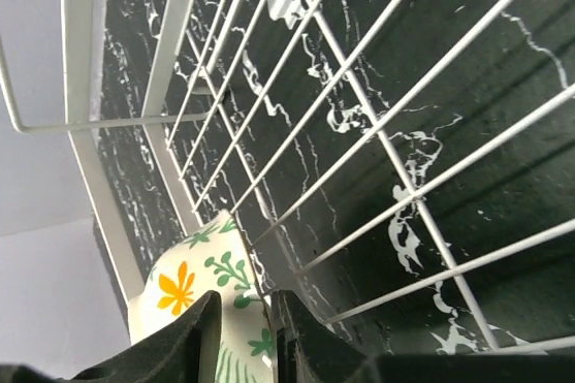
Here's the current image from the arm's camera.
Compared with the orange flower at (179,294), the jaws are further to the right in the image.
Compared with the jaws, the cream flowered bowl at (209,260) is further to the left in the image.
